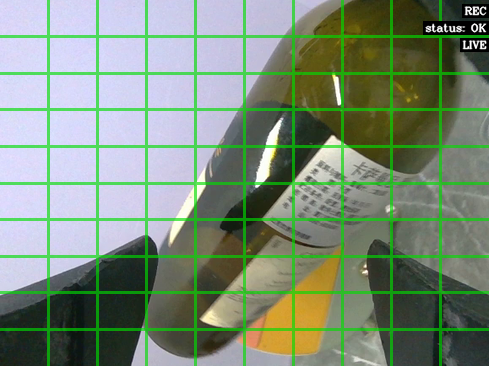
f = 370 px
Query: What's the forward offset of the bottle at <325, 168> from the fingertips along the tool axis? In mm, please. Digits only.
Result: 5
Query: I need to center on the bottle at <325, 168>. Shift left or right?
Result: right
